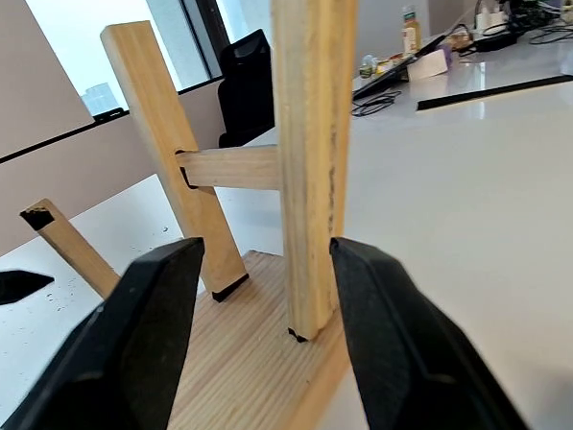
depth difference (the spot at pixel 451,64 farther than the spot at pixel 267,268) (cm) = 65.0
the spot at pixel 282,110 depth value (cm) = 12.9
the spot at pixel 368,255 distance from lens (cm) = 8.1
